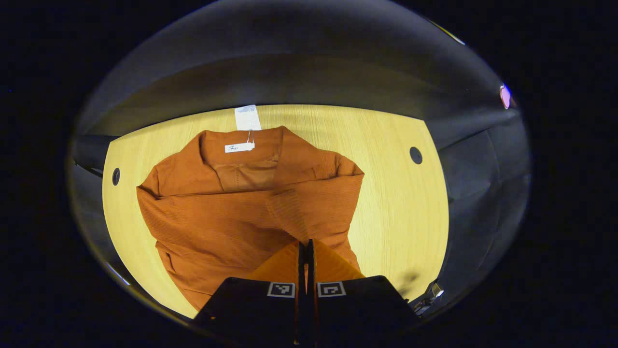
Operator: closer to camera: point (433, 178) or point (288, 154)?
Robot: In the comparison between point (433, 178) and point (288, 154), the closer to the camera is point (288, 154).
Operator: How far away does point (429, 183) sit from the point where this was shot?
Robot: By my estimate, point (429, 183) is 32.2 centimetres from the camera.
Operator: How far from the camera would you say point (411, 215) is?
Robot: Seen from the camera, point (411, 215) lies at a depth of 29.4 centimetres.
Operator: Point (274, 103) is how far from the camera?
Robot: The estimated depth of point (274, 103) from the camera is 29.2 centimetres.
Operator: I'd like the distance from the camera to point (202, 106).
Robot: In camera coordinates, point (202, 106) has a depth of 23.1 centimetres.
